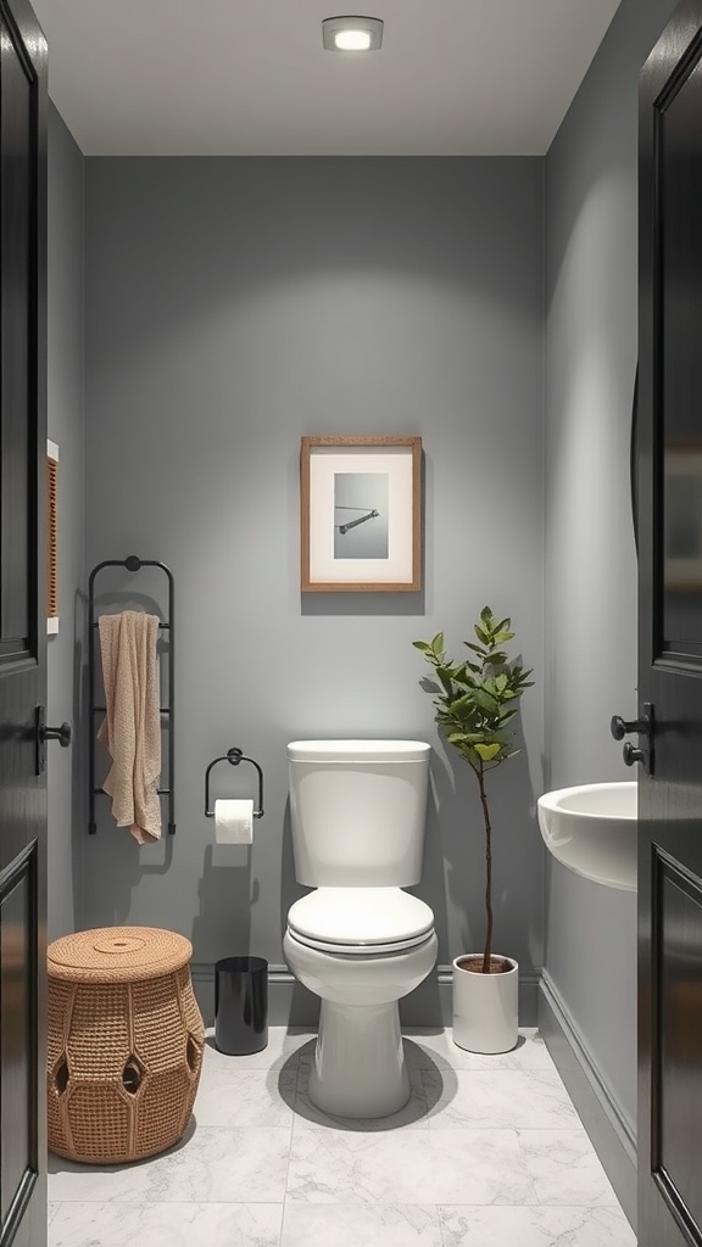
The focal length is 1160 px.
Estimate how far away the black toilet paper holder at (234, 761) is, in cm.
335.7
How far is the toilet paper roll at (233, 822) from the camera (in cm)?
318.9
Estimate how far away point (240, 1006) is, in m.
3.182
